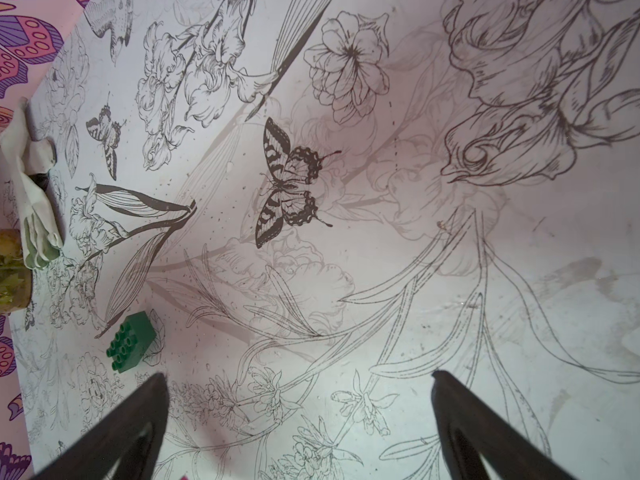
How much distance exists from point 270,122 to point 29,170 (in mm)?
447

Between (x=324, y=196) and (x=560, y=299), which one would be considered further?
(x=324, y=196)

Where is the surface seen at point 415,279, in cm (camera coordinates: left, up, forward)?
(-5.4, -2.1, 16.3)

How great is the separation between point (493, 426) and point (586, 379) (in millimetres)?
99

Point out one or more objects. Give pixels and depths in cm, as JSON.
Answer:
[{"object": "desk", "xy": [503, 291], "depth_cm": 14.5}]

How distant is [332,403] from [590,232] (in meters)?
0.169

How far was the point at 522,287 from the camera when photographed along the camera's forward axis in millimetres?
141

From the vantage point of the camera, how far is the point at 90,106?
315 mm

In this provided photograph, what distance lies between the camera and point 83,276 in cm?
35.6

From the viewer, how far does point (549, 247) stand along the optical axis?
135 millimetres

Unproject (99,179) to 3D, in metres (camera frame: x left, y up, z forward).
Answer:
(0.278, 0.071, 0.317)

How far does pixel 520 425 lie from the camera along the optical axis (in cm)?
14.6

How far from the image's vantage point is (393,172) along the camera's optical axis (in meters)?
0.163

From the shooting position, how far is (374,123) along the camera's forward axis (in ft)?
0.542

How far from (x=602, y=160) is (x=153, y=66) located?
0.340 metres

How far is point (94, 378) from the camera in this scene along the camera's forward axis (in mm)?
361

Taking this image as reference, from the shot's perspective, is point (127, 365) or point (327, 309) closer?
point (327, 309)

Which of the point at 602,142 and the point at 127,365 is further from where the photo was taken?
the point at 127,365
